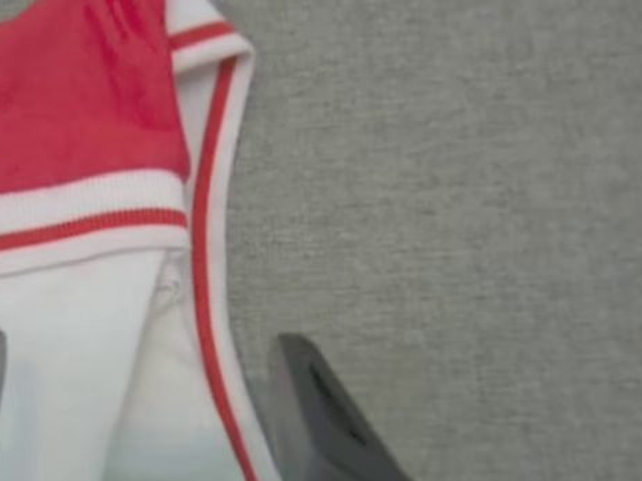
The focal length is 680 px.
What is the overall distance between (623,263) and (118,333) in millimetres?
104

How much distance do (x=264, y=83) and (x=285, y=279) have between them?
0.156ft

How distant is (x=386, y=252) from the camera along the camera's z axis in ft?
0.492

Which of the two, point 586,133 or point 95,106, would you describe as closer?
point 95,106

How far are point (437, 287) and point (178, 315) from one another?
0.054m

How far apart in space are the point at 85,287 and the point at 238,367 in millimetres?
36

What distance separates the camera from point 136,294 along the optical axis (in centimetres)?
13.2

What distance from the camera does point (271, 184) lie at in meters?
0.152

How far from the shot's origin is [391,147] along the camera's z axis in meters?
0.158

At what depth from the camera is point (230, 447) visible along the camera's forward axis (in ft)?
0.439

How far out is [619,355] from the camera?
0.489ft

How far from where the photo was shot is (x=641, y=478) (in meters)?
0.142

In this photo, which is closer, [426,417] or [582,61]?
[426,417]

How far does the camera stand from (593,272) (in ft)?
0.505

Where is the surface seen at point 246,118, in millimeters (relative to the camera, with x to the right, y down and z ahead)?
(-17, -28, 157)

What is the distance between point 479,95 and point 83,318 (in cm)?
10.0

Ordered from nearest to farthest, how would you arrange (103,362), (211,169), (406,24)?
(103,362), (211,169), (406,24)

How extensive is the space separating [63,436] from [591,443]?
0.103 metres

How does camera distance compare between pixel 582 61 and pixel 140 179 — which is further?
pixel 582 61

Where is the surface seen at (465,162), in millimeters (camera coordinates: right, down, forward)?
(29, -16, 159)

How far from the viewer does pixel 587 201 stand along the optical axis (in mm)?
159

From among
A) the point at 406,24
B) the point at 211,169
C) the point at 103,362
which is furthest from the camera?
the point at 406,24

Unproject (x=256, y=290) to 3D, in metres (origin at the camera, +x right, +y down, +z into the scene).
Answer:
(-0.014, 0.010, 0.144)
